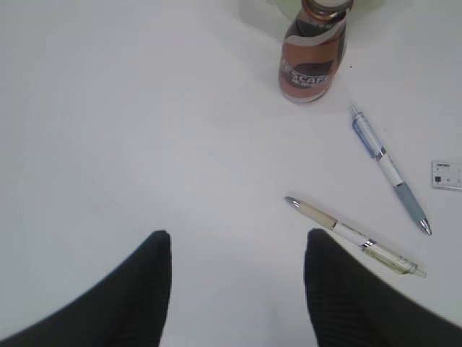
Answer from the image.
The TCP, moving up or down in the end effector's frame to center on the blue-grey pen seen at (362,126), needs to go 2.6 centimeters down.
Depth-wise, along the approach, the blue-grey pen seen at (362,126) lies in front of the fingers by 25.7 centimeters.
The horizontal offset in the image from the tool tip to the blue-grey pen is 13.1 centimeters right.
